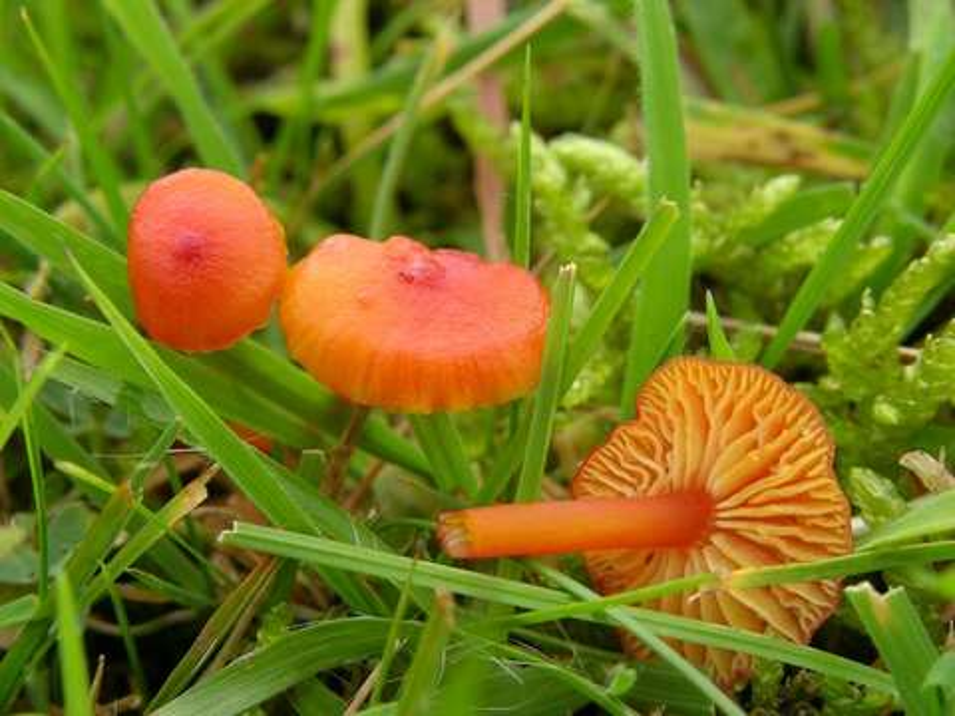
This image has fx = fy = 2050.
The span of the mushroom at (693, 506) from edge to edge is 2.6cm.
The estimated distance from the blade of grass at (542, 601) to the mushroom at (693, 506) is 1.6cm.
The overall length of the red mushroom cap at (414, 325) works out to 2.1cm.
